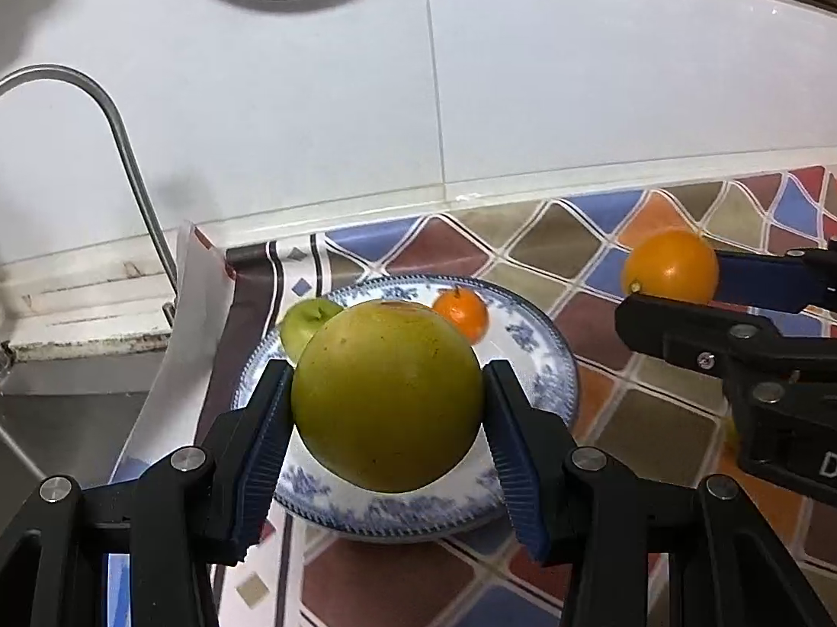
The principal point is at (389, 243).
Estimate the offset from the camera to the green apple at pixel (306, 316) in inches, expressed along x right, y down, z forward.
(-2.1, 1.7, 11.7)

